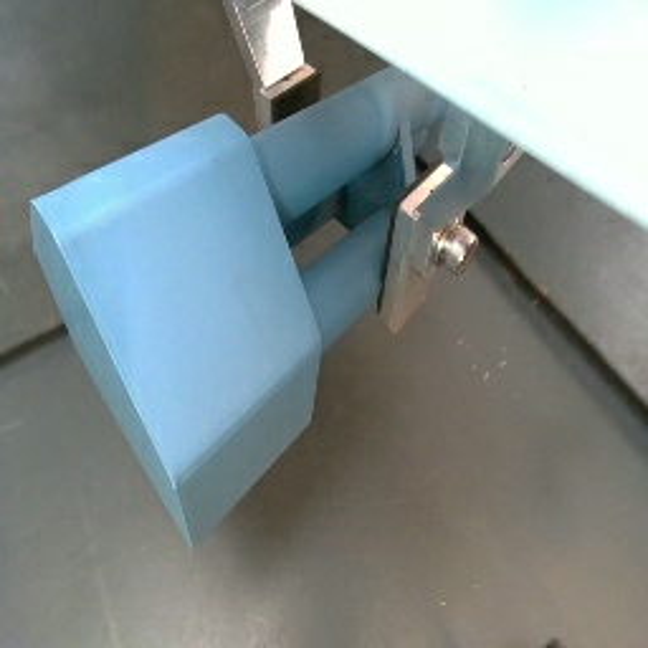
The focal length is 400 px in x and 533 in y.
farther from camera (the spot at (x=297, y=231) vs the spot at (x=360, y=467)): the spot at (x=360, y=467)
the spot at (x=550, y=375) distance from viewpoint: 22 cm
the spot at (x=49, y=446) distance from lens: 19 cm
camera depth of the spot at (x=596, y=256): 22 cm
3D dist the spot at (x=596, y=256) to the spot at (x=360, y=467): 16 cm
sensor-to-spot at (x=527, y=421) distance: 20 cm
distance from the spot at (x=550, y=375) to the spot at (x=527, y=421): 3 cm
the spot at (x=26, y=368) depth value: 20 cm
